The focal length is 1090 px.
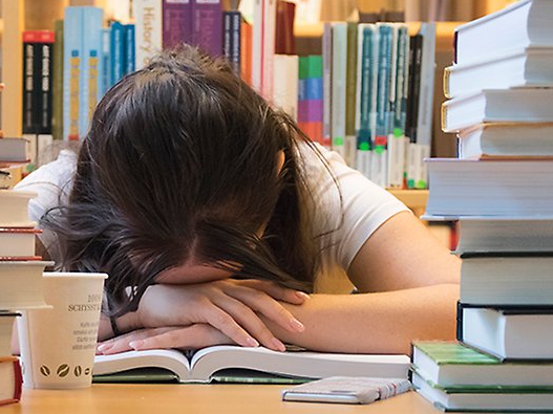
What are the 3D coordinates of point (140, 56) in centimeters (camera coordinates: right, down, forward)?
(-27, -30, 214)

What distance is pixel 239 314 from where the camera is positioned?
46.1 inches

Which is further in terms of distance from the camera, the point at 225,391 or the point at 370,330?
the point at 370,330

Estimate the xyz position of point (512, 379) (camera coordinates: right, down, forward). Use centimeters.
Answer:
(17, 13, 80)

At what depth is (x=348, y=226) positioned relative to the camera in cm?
165

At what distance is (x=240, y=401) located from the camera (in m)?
0.83

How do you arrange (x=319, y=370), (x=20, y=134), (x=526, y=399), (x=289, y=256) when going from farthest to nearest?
(x=20, y=134) > (x=289, y=256) > (x=319, y=370) > (x=526, y=399)

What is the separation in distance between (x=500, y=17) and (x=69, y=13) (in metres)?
1.44

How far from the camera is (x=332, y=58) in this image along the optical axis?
7.14 ft

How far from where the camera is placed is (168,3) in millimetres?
2133

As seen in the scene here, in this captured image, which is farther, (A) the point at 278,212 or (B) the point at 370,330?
(A) the point at 278,212

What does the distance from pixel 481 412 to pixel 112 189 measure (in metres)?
0.55

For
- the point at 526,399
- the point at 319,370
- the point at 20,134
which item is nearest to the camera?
the point at 526,399

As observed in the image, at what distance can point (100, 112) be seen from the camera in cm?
125

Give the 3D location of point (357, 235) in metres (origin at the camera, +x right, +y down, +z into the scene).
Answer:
(0.12, 0.04, 1.64)

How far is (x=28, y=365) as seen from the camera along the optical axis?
0.93 m

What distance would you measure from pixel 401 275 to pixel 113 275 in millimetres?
456

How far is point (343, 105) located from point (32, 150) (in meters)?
0.62

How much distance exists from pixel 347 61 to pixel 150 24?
0.40m

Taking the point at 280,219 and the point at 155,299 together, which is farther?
the point at 280,219

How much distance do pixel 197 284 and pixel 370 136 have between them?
980 mm

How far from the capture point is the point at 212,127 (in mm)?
1184

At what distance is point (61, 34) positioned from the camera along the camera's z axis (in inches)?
83.7
